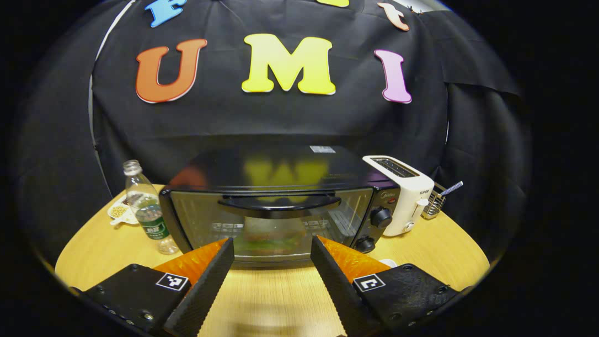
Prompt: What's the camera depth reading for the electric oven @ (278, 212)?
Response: I'd say 16.0cm.

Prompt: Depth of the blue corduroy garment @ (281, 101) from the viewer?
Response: I don't see the blue corduroy garment anywhere in the frame.

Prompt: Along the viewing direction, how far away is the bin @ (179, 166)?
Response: I can't see the bin here.

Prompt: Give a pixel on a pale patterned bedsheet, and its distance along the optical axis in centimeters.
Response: This image doesn't seem to have a pale patterned bedsheet in it.

